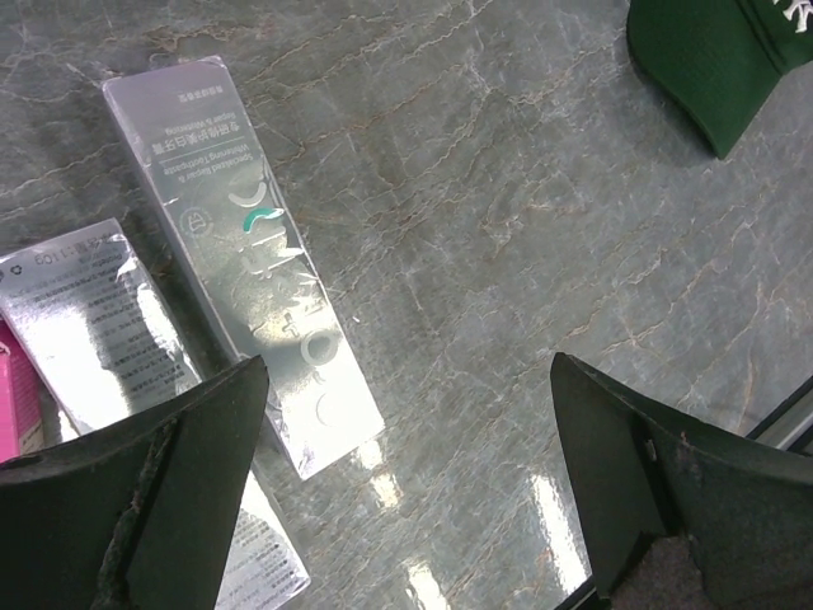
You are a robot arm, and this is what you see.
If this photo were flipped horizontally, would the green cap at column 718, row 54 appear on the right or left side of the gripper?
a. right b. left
b
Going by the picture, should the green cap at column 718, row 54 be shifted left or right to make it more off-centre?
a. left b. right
b
